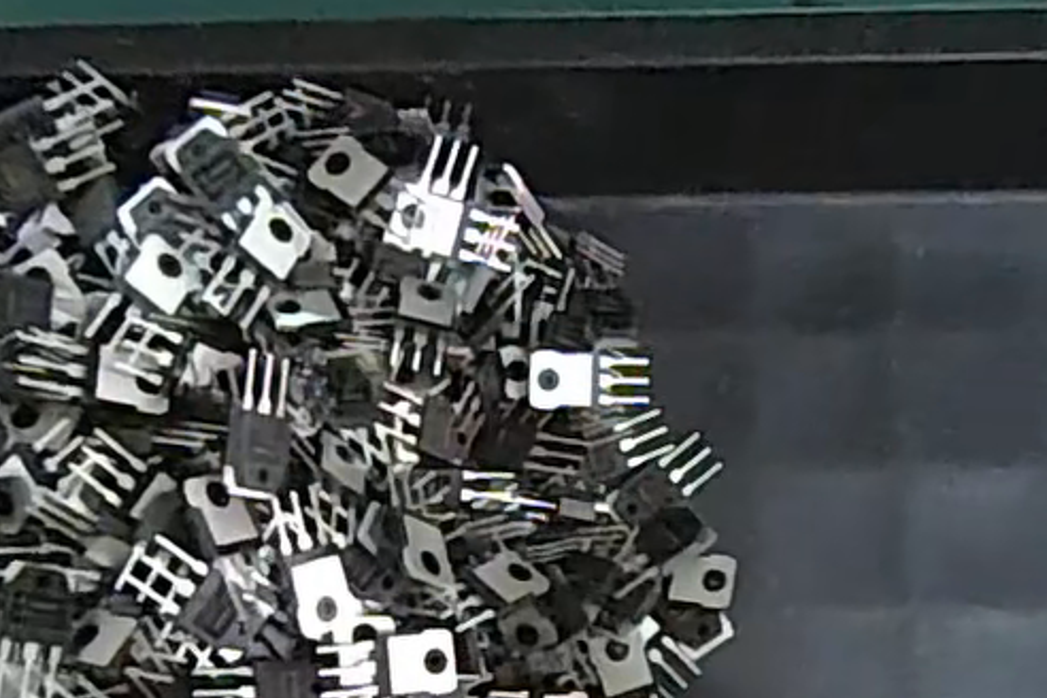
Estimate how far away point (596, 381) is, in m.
0.337
